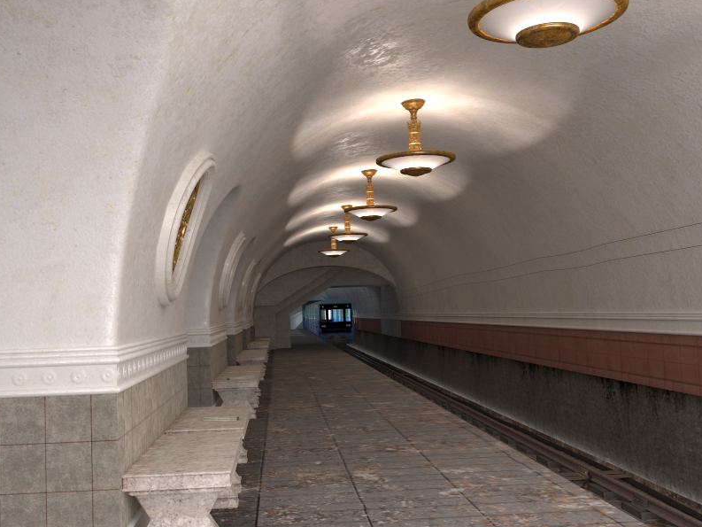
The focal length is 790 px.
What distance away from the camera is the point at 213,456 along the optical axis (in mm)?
4851

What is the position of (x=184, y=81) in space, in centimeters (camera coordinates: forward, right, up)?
(438, -94, 102)

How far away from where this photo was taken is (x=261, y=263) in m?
22.1

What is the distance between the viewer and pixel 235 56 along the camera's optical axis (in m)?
5.05

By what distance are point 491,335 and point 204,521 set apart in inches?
534

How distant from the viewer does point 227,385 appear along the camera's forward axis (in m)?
10.3

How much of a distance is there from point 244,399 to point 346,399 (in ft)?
7.51

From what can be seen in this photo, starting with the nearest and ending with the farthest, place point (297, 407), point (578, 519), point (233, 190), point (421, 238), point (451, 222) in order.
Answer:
1. point (578, 519)
2. point (233, 190)
3. point (297, 407)
4. point (451, 222)
5. point (421, 238)

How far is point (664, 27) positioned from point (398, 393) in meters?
7.70

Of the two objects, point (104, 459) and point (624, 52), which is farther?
point (624, 52)

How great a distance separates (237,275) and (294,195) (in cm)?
246

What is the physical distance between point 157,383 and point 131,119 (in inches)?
93.3

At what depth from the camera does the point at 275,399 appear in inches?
493

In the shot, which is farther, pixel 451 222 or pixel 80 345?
pixel 451 222

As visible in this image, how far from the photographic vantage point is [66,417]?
4260 mm

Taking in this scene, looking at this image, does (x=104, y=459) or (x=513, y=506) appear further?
(x=513, y=506)

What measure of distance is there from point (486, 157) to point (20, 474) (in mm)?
9196

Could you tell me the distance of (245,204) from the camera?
34.1 feet

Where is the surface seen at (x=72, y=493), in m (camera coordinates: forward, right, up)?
(4.24, -1.53, -1.26)

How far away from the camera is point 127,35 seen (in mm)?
3684

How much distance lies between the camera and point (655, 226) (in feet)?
30.8

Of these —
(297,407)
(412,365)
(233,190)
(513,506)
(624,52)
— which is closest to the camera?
(513,506)

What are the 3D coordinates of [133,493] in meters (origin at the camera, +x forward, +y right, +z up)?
(4.35, -1.22, -1.29)
